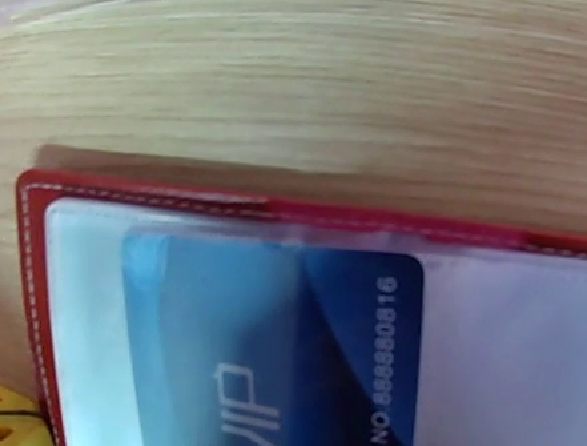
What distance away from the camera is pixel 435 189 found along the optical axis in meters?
0.091

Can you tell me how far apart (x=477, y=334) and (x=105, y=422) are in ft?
0.246

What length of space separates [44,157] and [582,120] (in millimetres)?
106

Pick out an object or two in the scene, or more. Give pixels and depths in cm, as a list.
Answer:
- blue card [340, 369]: 8.2 cm
- dark red card holder [156, 196]: 10.1 cm

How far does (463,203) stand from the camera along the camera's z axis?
9.0 cm

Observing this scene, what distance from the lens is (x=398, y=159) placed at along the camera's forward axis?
0.092 metres

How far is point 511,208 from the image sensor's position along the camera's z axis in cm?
8.8

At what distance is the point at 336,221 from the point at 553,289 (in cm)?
3.6

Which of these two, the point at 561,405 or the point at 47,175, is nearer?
the point at 561,405

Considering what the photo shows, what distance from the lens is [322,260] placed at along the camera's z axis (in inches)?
3.16

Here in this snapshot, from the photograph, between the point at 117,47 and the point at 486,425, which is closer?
the point at 486,425

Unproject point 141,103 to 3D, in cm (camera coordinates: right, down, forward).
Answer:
(-2.9, -2.3, 10.4)

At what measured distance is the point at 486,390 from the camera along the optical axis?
0.082 metres

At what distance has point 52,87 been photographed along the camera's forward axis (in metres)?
0.109

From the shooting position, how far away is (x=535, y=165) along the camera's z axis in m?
0.085

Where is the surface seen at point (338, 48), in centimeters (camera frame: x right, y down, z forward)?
(0.8, -2.9, 9.1)
